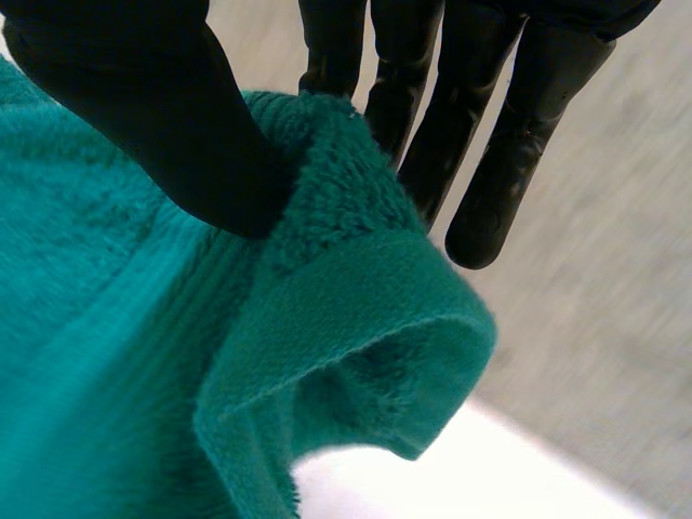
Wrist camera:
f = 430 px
the spot at (562, 271) depth = 0.51 metres
range delta the spot at (629, 225) minus the spot at (473, 496) = 0.11 metres
distance camera to the spot at (503, 249) = 0.53 metres
